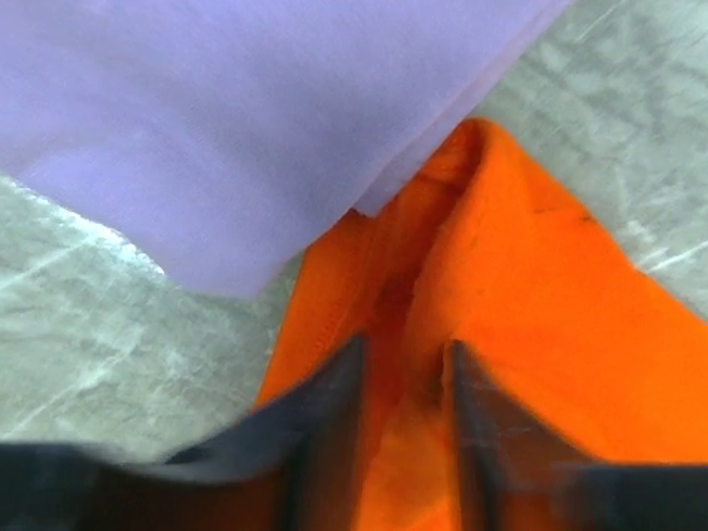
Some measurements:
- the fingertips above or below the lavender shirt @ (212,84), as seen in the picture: below
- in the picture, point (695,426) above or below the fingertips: below
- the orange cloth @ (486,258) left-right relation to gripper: right
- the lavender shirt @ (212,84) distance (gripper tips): 0.076 metres
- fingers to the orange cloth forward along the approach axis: 0.033 metres
